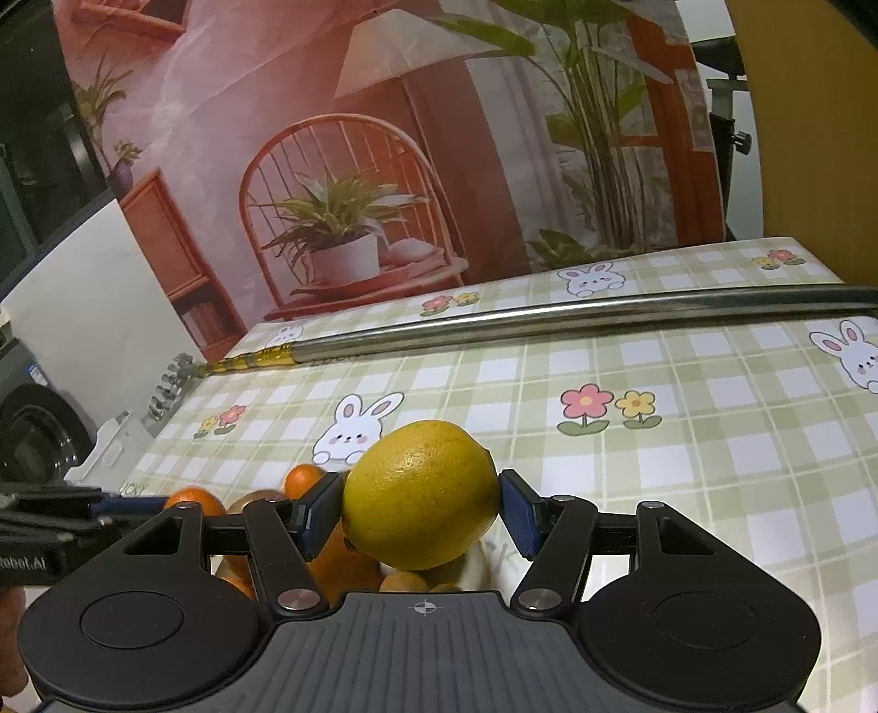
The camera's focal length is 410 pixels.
(1) In a per-half count of items, which half's total, right or left, does the green-and-white checked cloth at (x=760, y=446) not add to?
(A) right (B) left
Solution: B
(2) Is the green-and-white checked cloth at (x=760, y=446) closer to the image's right edge than to its left edge?
(A) no (B) yes
Solution: B
